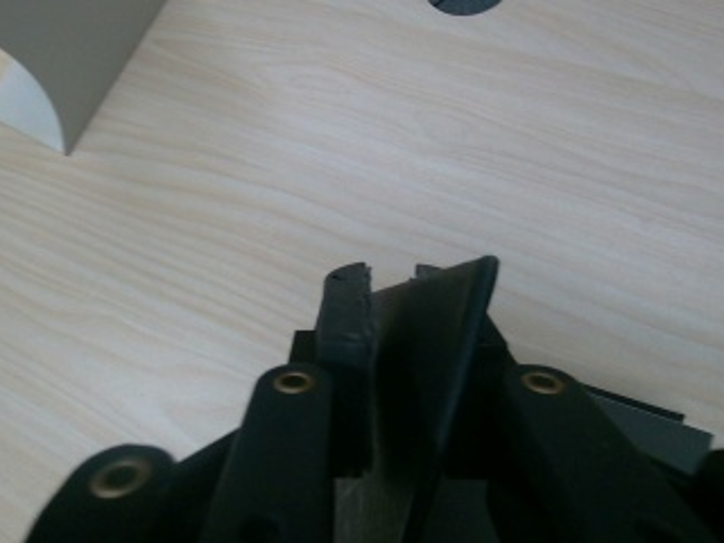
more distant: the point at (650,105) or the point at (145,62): The point at (145,62)
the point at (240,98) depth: 275 millimeters
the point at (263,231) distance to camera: 254 millimeters
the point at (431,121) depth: 251 millimeters
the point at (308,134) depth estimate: 262 millimeters
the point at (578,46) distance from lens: 245 millimeters
